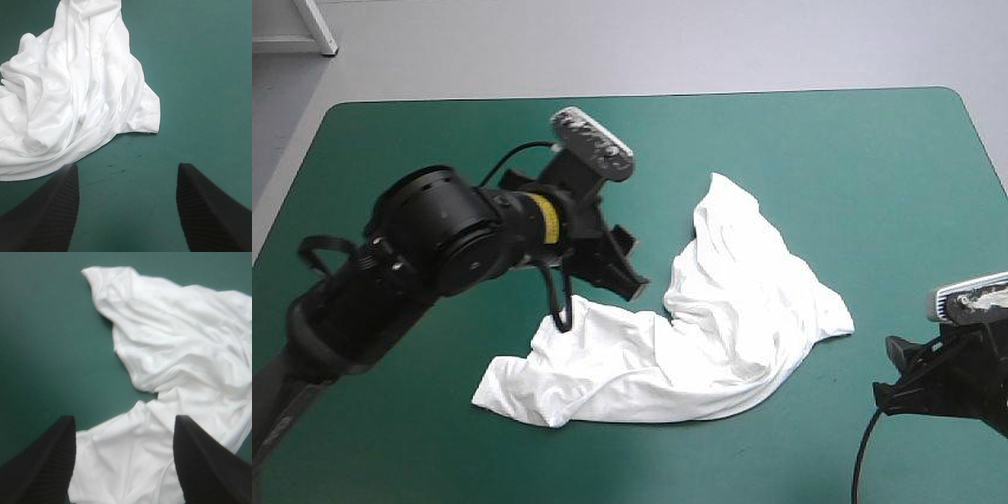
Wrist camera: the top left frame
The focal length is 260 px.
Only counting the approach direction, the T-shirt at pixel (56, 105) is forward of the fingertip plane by 23.3 centimeters.
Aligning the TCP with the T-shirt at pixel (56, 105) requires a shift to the left.
